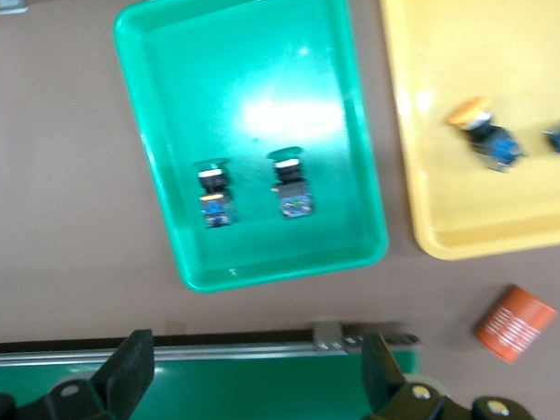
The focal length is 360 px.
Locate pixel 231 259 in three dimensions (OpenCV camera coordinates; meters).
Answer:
(-0.061, 0.063, 0.451)

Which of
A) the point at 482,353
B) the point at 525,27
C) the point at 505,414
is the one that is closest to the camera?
the point at 505,414

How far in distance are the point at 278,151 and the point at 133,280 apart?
257 mm

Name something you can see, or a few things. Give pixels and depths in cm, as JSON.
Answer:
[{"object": "orange can", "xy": [515, 323], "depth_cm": 39.5}]

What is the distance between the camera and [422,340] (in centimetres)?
44.7

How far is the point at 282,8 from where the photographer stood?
386 millimetres

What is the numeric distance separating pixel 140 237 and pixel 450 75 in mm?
414

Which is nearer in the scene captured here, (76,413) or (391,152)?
(76,413)

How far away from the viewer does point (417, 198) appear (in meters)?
0.389

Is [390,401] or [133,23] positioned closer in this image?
[390,401]

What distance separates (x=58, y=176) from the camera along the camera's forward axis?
1.487ft

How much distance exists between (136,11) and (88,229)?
0.269 meters

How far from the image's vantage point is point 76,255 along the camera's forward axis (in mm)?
473

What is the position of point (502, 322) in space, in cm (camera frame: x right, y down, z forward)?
(25.7, 13.0, 40.3)

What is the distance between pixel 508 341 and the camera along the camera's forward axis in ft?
1.305

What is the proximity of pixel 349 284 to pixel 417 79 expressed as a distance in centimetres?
25.0

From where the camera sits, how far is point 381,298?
0.441 meters

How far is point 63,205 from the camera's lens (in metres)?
0.460
